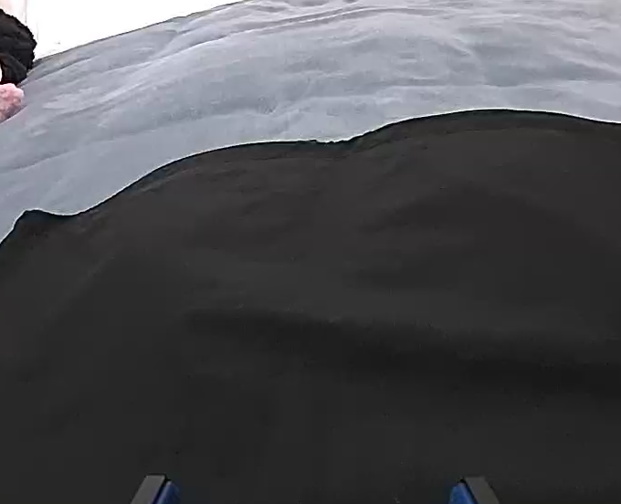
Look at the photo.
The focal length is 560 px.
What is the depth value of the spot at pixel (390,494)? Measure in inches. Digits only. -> 6.0
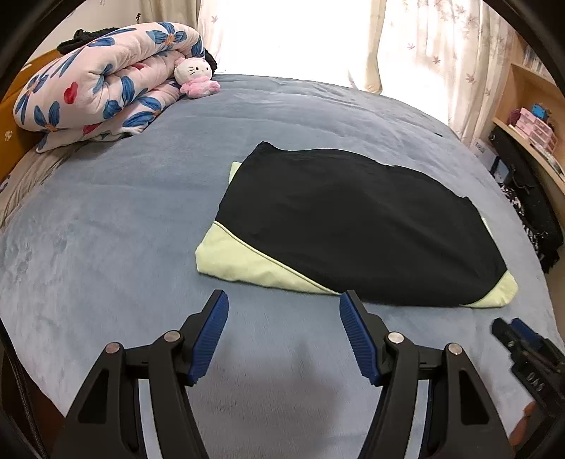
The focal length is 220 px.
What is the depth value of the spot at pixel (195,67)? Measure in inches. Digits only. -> 23.1
